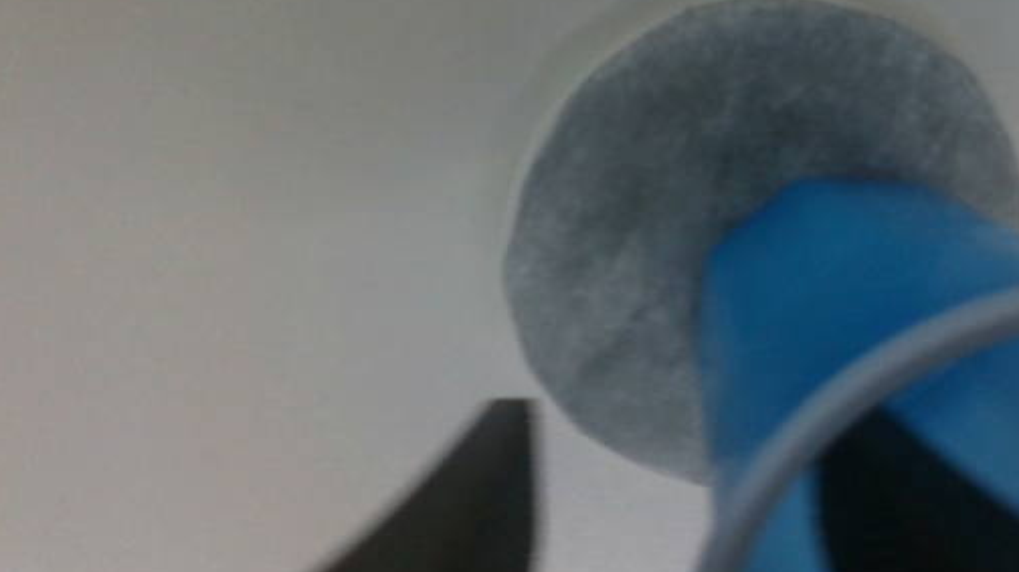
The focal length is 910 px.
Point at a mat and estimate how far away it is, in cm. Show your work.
Position in the image: (678, 176)
Endpoints: (533, 370), (935, 45)
Size in the image = √((935 - 533)² + (370 - 45)²) = 517 px
Real size ≈ 8.4 cm
Distance from the camera = focal length · real size / size in the image = 910 · 8.4 / 517 = 14.8 cm
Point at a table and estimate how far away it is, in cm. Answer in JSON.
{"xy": [235, 158], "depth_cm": 14.1}
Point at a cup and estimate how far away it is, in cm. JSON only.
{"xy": [941, 358], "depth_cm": 15.9}
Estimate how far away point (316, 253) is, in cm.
14.7
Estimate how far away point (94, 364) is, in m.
0.15
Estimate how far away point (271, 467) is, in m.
0.16
